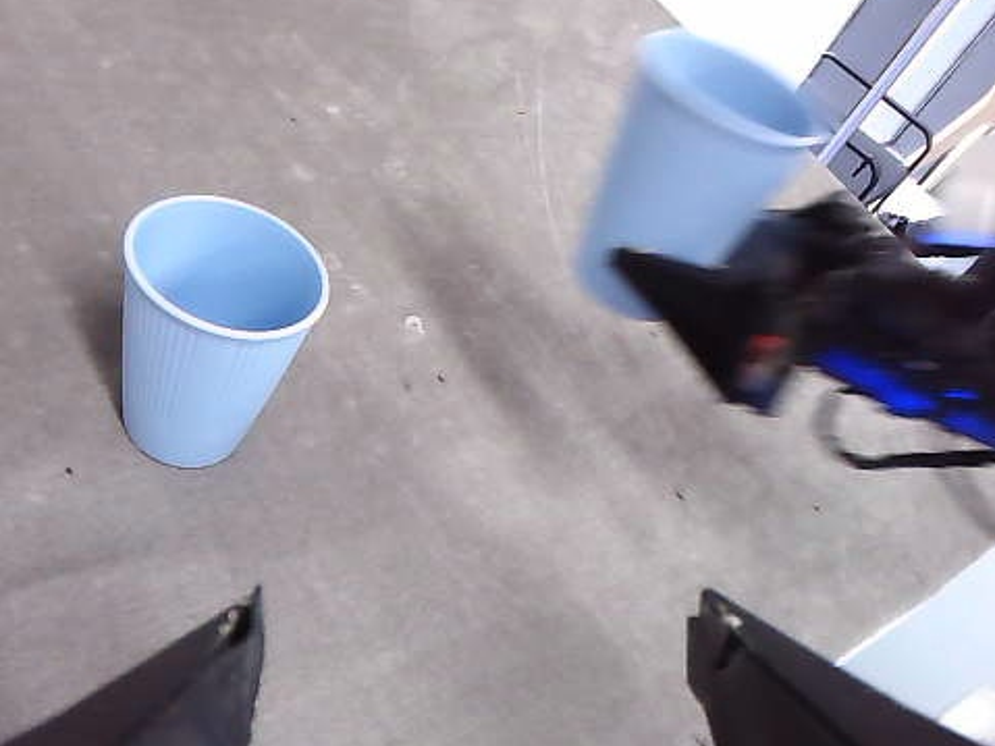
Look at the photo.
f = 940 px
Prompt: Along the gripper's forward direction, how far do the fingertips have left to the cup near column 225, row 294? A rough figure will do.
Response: 0.33 meters

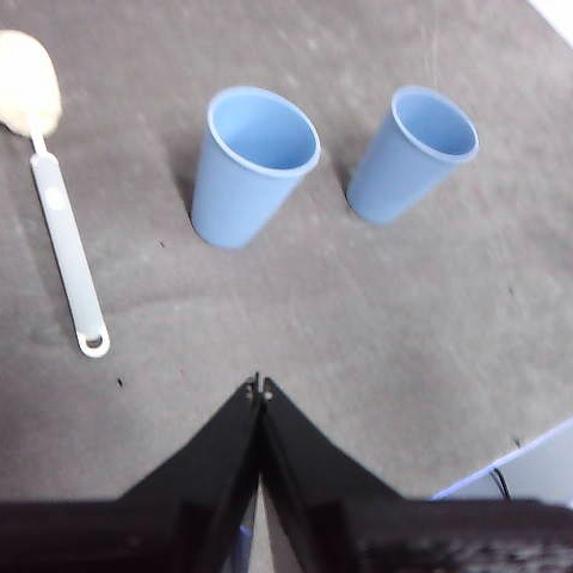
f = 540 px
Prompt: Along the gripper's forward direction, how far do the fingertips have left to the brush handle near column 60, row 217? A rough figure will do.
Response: 0.27 meters

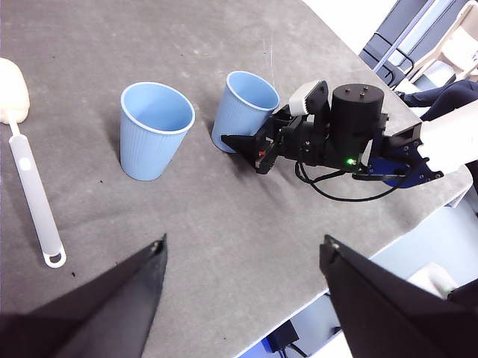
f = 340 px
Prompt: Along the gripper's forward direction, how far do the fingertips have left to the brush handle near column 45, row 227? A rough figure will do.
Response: 0.19 meters

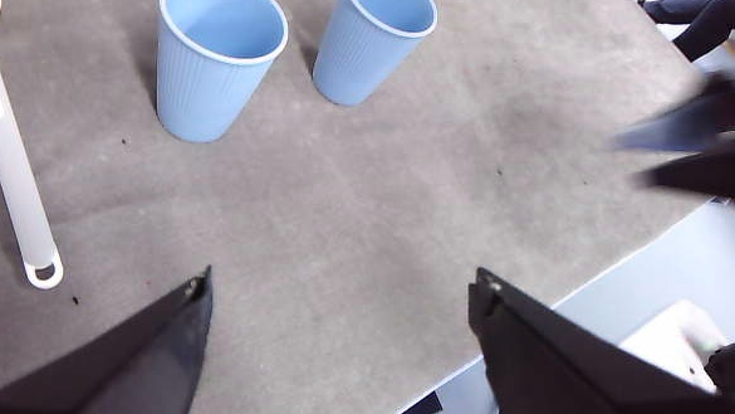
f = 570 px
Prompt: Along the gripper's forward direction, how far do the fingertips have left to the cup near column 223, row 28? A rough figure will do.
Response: 0.32 meters

